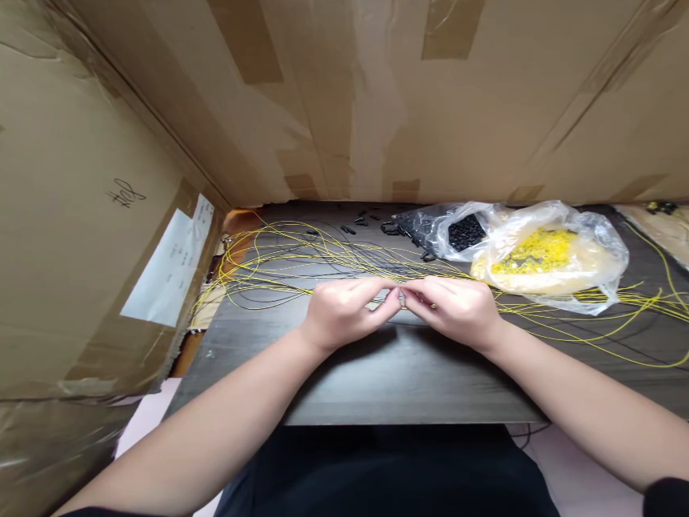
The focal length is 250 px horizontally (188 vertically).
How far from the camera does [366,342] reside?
0.352 m

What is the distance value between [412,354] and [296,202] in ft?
1.538

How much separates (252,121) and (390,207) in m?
0.313

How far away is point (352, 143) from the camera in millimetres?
413

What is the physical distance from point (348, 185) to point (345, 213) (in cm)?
7.8

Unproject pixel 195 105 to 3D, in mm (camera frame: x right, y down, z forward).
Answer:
(-208, -286, 367)

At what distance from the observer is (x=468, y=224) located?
1.525 ft

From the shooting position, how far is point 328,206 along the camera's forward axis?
566 millimetres

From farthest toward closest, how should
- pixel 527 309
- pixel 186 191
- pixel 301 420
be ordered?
pixel 186 191 → pixel 527 309 → pixel 301 420

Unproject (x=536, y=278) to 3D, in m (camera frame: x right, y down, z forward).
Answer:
(0.289, 0.040, 0.351)

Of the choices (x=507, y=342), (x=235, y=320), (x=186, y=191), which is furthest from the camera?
(x=186, y=191)

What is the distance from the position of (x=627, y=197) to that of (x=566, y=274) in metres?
0.363

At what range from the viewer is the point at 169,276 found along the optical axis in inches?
15.00

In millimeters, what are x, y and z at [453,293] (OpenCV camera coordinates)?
(110, 46, 246)

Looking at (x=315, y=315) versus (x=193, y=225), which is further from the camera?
(x=193, y=225)

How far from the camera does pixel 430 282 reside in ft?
0.851

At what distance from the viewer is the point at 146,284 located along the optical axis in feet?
1.132

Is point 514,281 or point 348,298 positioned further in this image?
point 514,281

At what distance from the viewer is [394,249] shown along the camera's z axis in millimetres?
455

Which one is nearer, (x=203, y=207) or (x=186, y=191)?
(x=186, y=191)

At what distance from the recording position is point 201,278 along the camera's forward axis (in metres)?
0.459

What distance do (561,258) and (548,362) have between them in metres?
0.268

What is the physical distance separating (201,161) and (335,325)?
449mm
